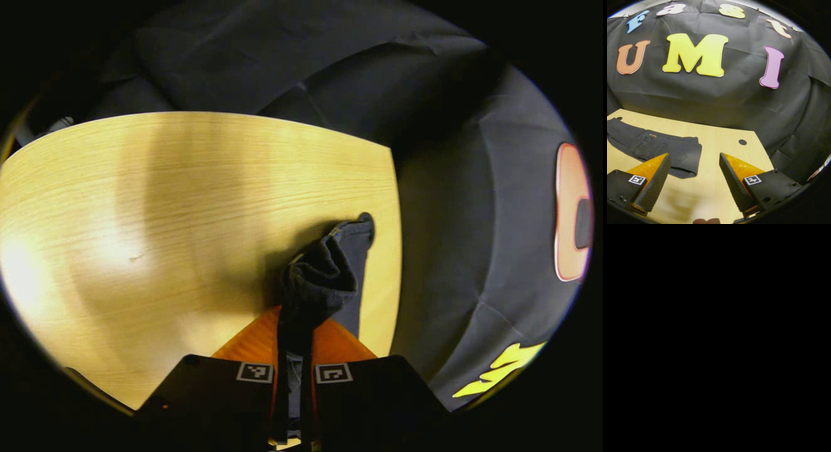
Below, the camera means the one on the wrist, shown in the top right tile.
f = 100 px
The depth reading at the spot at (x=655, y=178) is 60 millimeters.
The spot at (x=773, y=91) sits 549 millimeters from the camera.
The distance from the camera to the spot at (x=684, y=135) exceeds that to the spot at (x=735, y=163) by 402 millimeters.
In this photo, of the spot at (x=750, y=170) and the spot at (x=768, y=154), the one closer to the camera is the spot at (x=750, y=170).
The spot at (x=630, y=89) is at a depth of 506 millimeters.
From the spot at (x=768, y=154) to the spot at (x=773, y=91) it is 706 millimeters.
